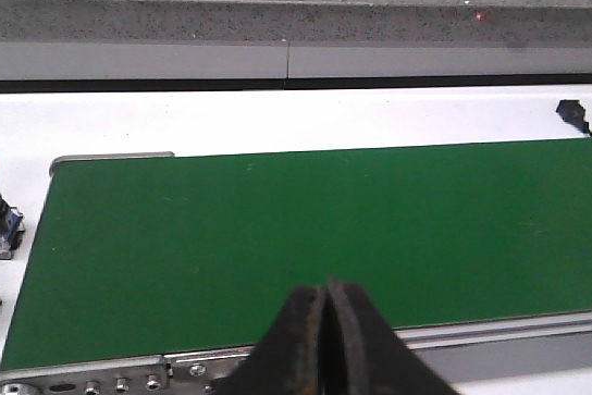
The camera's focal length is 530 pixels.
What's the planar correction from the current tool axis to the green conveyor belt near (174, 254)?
Left: 83 mm, then down: 69 mm.
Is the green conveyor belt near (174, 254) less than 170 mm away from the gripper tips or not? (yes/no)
No.
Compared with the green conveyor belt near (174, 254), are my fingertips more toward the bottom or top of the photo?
Bottom.
